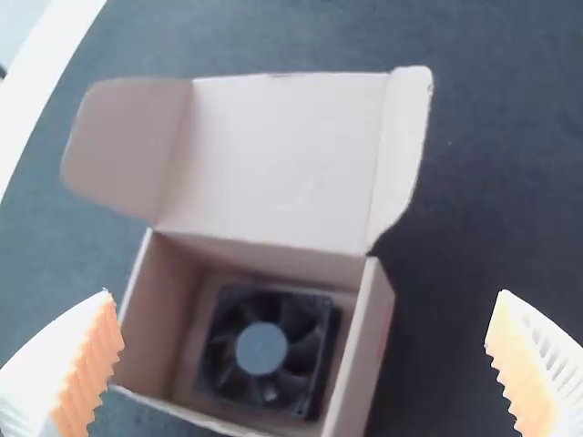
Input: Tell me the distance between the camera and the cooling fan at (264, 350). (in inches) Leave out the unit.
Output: 14.1
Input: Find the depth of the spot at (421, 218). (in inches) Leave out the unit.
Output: 15.7
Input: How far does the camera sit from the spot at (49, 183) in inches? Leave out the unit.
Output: 22.8
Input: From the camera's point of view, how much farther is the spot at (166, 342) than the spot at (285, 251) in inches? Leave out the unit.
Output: 2.2
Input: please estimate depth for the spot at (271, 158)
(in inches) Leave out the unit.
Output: 13.3
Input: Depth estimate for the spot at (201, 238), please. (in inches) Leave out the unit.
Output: 14.0
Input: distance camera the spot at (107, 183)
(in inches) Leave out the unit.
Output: 12.9
